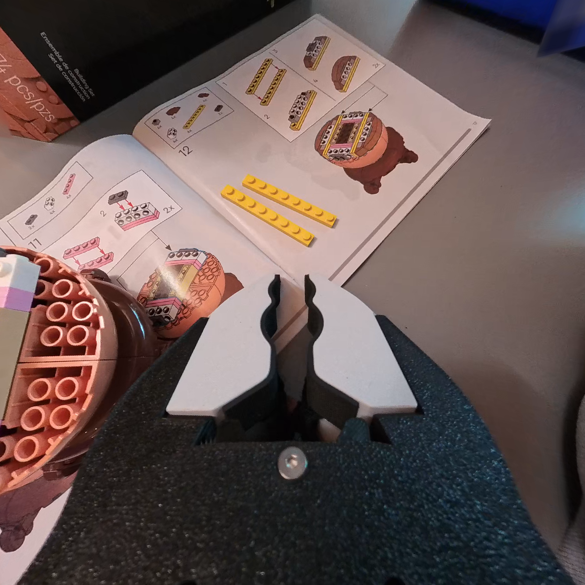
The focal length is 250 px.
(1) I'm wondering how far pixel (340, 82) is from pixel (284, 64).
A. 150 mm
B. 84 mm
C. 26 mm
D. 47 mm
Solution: D.
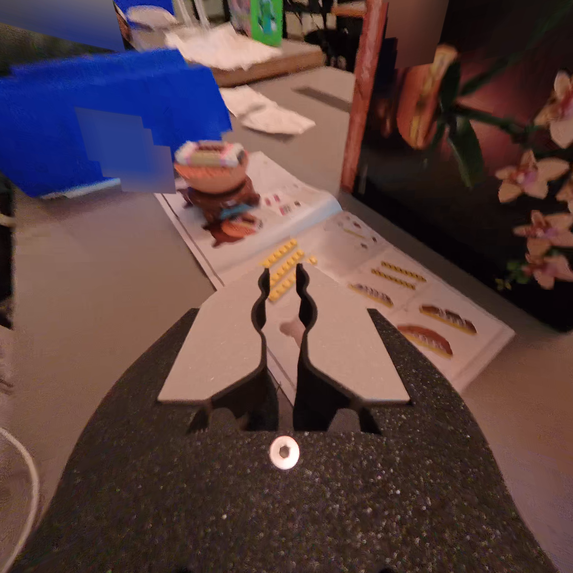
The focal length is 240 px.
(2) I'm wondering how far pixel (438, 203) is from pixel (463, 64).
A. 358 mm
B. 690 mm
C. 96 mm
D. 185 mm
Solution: C.
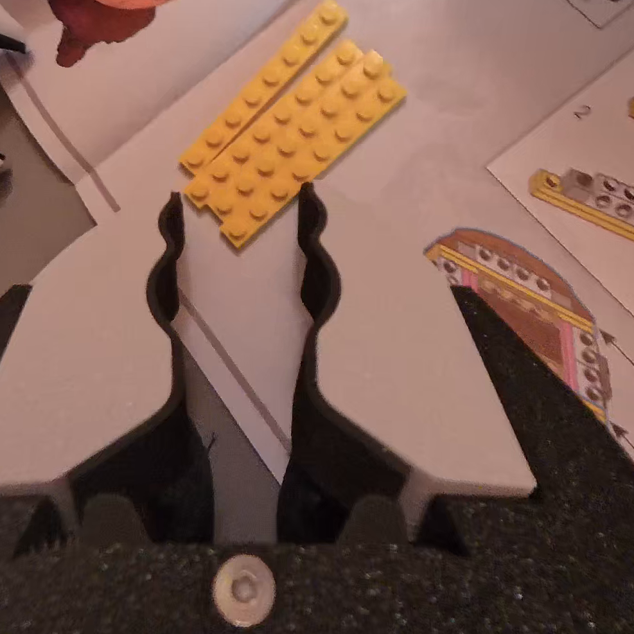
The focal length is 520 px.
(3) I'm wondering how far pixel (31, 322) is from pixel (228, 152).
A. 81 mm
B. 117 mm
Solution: A.
